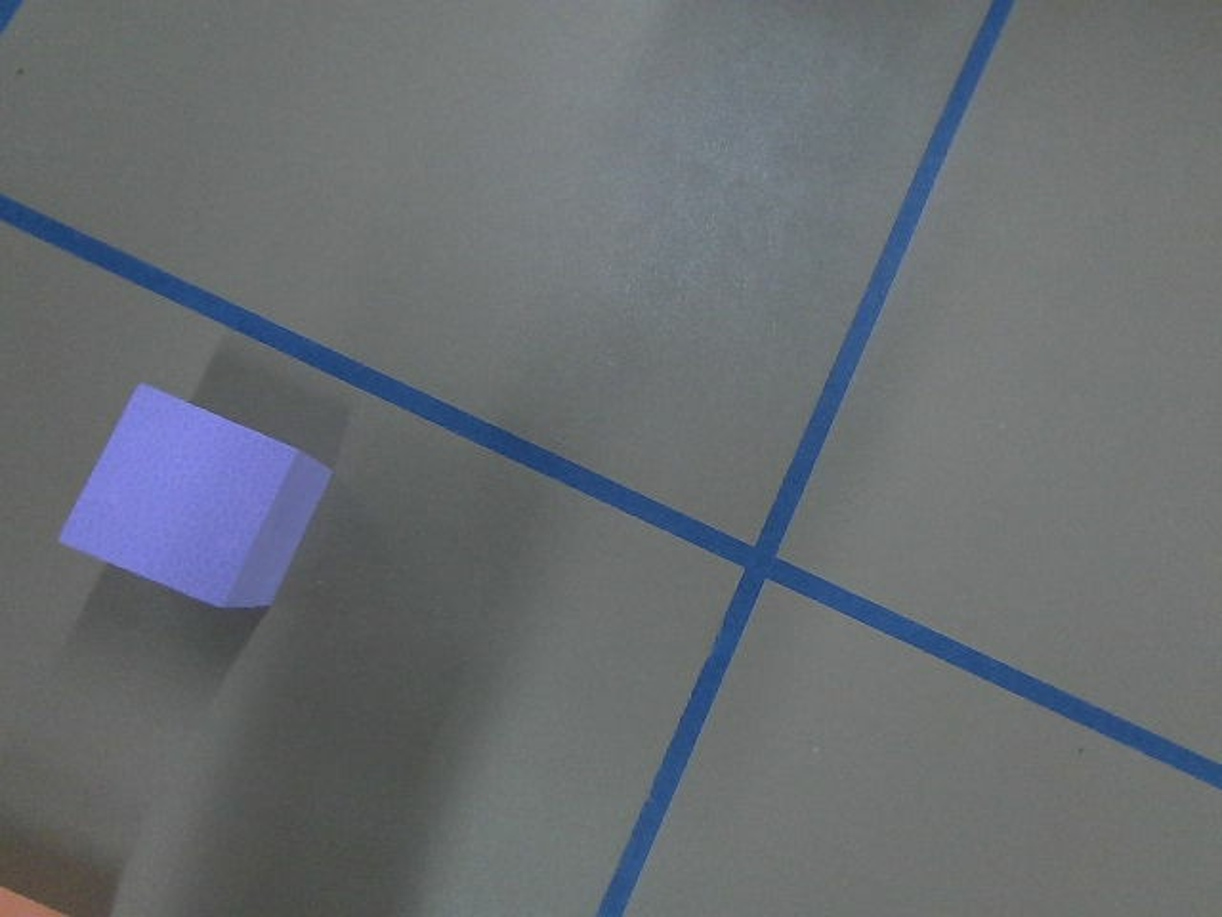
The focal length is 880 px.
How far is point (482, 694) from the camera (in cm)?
36.5
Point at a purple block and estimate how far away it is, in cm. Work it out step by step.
Location: (197, 501)
Edge pixels: (98, 461), (296, 546)
Span in the image = √((296 - 98)² + (546 - 461)²) = 215 px
Actual span ≈ 7.9 cm
Depth = focal length · actual span / span in the image = 880 · 7.9 / 215 = 32.3 cm
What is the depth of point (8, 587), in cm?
35.2
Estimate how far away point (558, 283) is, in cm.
39.3
